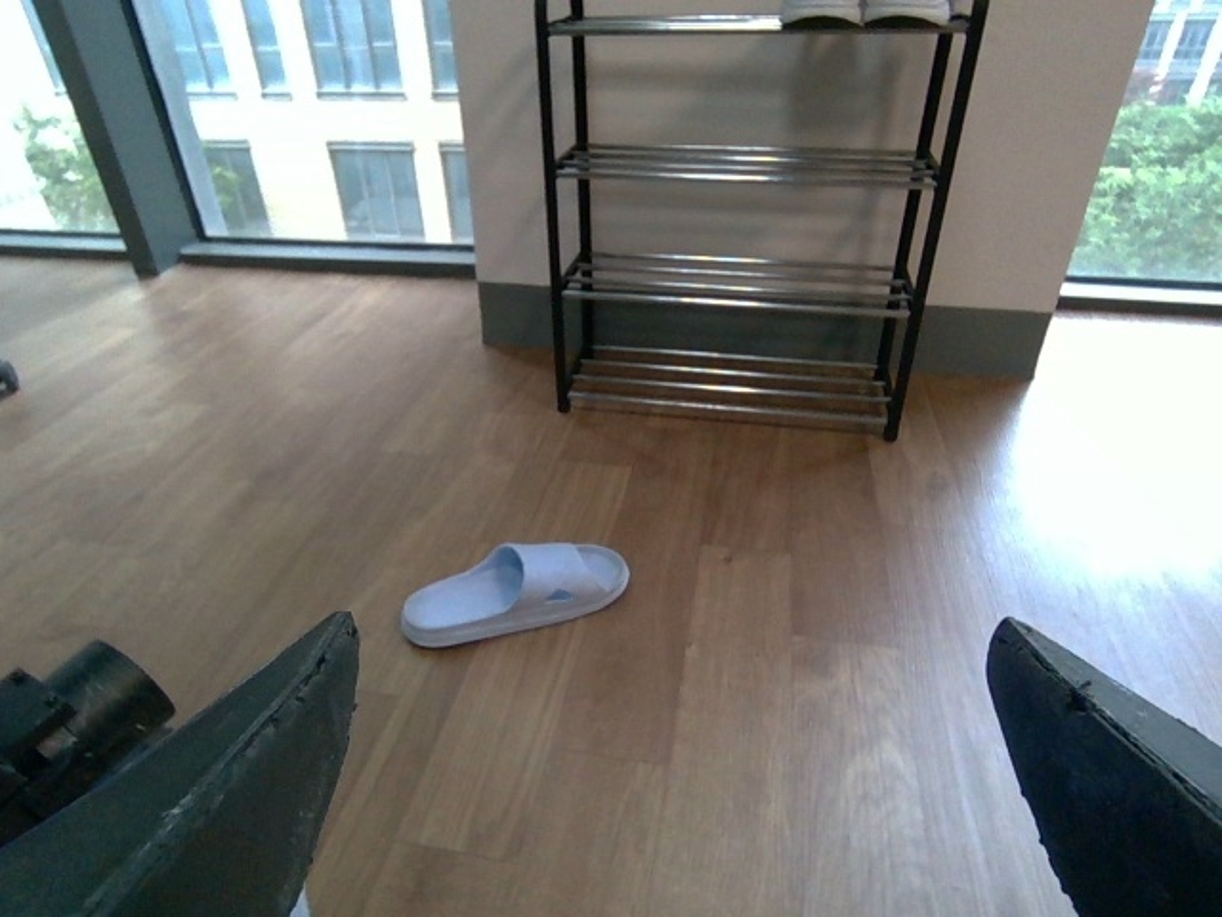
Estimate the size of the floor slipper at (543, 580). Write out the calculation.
True size ≈ 24.7 cm
Edge pixels: (404, 612), (626, 562)
Size in the image = sqrt((626 - 404)^2 + (612 - 562)^2) = 228 px
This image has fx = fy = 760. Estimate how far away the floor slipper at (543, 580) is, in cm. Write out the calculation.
Depth = focal length * true size / size in the image = 760 * 24.7 / 228 = 82.3 cm
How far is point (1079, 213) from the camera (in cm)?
114.3
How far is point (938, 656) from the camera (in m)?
0.761
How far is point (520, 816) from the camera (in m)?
0.631
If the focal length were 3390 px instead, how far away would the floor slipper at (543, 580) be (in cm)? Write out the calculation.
Depth = focal length * true size / size in the image = 3390 * 24.7 / 228 = 367.2 cm
